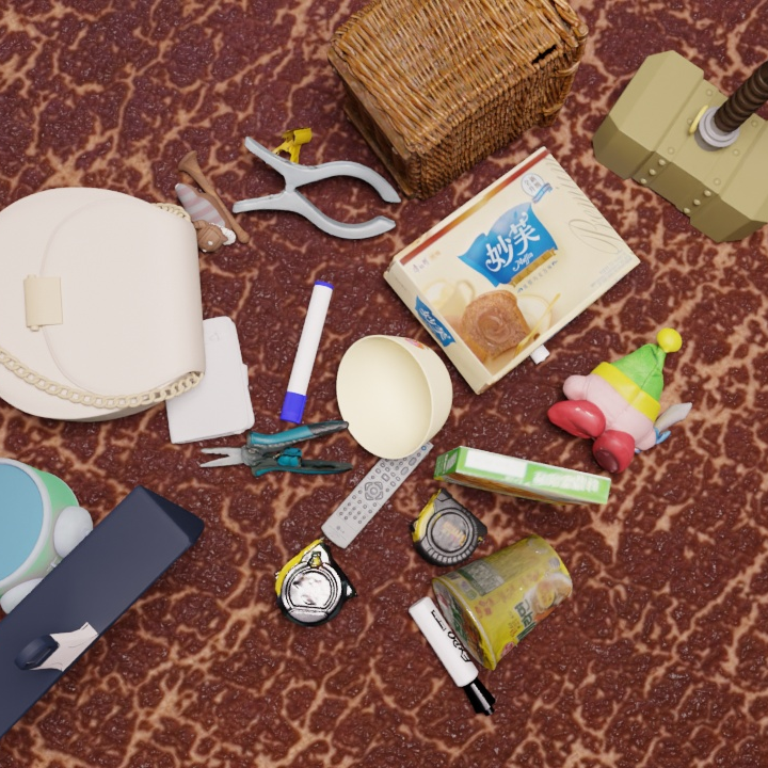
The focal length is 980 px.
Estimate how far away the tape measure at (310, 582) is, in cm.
93.3
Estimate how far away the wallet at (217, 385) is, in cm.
95.5
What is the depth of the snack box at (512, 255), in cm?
96.2
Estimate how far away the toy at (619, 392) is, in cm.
95.9
